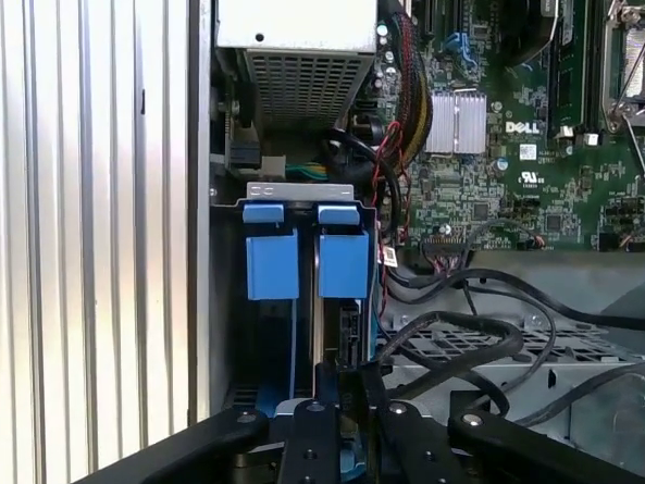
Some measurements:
Compare point (301,277) with point (58,315): which one is closer to the camera? Point (301,277)
Camera-wise, the disk at pixel (342,264) or point (156,72), which is closer? The disk at pixel (342,264)
Could you tell me how far apart point (509,294) and the disk at pixel (342,264) really are (cm)? Around 21.2 cm
What depth does the camera see point (542,418) at (cm)? Around 24.3 cm
